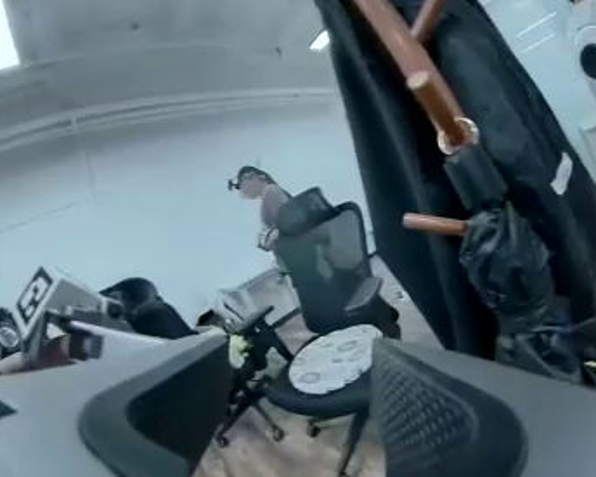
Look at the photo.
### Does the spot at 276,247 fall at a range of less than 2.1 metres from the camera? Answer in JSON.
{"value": true}

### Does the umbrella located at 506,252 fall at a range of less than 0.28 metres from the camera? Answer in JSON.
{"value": true}

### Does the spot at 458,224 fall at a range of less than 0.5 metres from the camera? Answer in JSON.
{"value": true}

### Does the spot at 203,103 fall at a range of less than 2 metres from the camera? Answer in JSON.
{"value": false}

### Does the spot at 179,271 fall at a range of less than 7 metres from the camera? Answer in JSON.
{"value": true}

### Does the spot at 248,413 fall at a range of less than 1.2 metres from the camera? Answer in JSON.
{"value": false}

